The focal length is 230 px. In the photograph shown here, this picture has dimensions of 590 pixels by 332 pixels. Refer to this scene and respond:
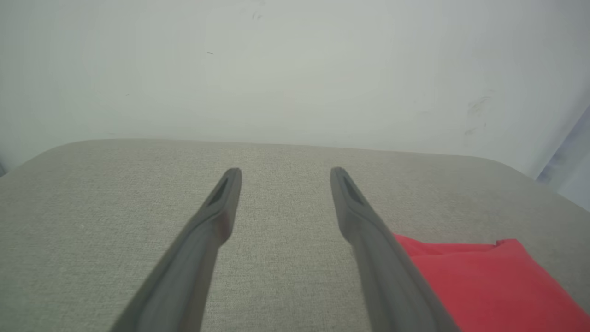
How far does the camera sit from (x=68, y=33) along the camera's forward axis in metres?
0.48

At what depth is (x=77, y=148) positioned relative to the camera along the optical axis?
0.40m

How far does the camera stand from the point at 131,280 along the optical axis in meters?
0.20

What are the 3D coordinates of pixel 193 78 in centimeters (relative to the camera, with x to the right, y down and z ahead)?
(-25.3, -20.2, 56.5)

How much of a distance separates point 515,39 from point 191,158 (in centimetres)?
94.9

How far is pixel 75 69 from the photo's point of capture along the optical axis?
514 millimetres

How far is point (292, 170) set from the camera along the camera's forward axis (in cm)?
39.3

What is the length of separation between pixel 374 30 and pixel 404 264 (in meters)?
0.65

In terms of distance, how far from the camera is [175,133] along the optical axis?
2.035 feet

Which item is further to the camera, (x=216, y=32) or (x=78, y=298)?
(x=216, y=32)

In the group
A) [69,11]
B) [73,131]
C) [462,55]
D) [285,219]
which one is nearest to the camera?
[285,219]

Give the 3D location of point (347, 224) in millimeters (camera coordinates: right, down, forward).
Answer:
(19, 24, 84)

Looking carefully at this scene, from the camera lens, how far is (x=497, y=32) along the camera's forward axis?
62.6 cm

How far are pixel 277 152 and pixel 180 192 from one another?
0.20m

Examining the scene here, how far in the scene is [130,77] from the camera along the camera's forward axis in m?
0.54

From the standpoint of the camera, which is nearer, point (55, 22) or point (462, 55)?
point (55, 22)

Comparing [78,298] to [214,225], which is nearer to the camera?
[214,225]

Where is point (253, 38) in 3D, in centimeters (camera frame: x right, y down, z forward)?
(-9.9, -29.2, 54.5)

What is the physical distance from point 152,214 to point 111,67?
471mm

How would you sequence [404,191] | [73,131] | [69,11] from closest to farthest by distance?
[404,191] → [69,11] → [73,131]

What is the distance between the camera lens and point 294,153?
0.46m

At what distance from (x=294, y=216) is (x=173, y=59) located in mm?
495

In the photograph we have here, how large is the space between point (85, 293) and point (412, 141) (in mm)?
828
